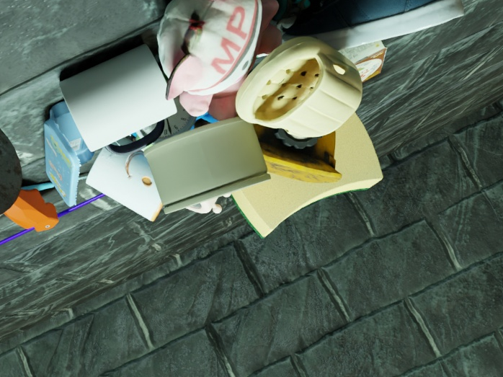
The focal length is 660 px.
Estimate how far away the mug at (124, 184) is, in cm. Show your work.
Opposite edges: (91, 166), (162, 206)
Real size ~ 11.0 cm
Size in the image = sqrt((162 - 91)**2 + (206 - 166)**2) = 81 px
Depth = focal length * real size / size in the image = 660 * 11.0 / 81 = 89.6 cm
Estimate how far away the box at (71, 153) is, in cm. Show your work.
Opposite edges: (60, 101), (72, 206)
Real size ~ 13.0 cm
Size in the image = sqrt((72 - 60)**2 + (206 - 101)**2) = 106 px
Depth = focal length * real size / size in the image = 660 * 13.0 / 106 = 80.9 cm
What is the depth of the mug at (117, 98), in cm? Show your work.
Opposite edges: (72, 117), (164, 76)
Real size ~ 10.5 cm
Size in the image = sqrt((164 - 72)**2 + (117 - 76)**2) = 101 px
Depth = focal length * real size / size in the image = 660 * 10.5 / 101 = 68.6 cm
